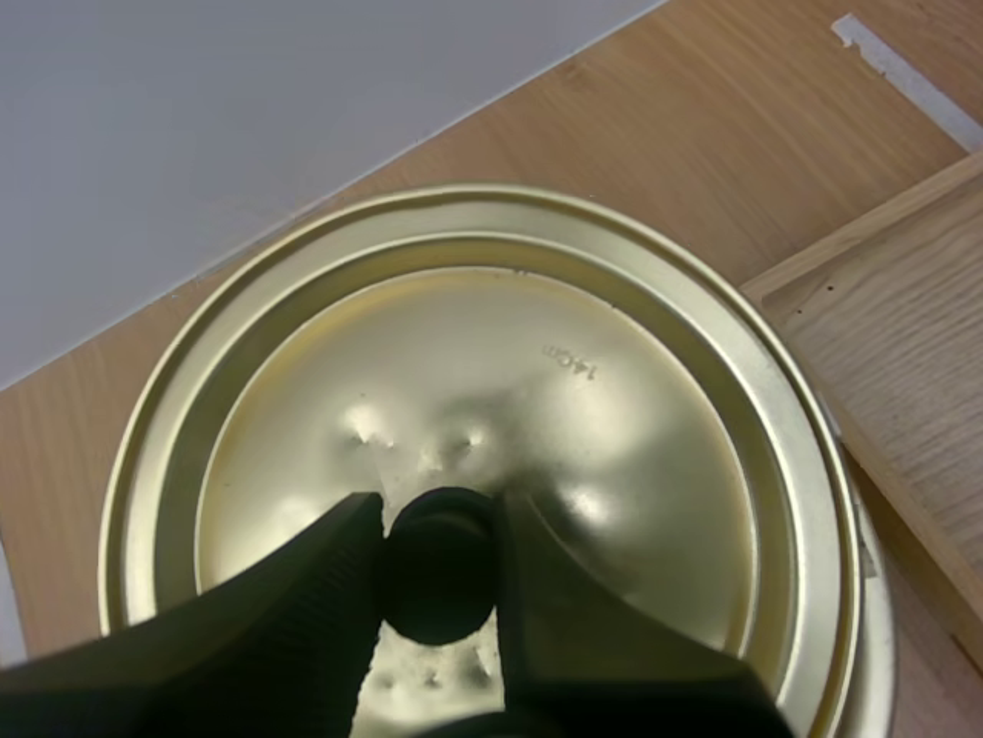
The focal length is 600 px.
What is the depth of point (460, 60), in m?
0.27
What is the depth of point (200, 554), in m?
0.15
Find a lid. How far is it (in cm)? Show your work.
Pixel: (486, 339)
Edge pixels: (147, 385), (844, 488)
Span in pixels = √((844 - 147)² + (488 - 385)²) = 705 px
Real span ≈ 16.1 cm
Distance from the camera = focal length · real span / span in pixels = 600 · 16.1 / 705 = 13.7 cm
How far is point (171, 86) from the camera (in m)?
0.26
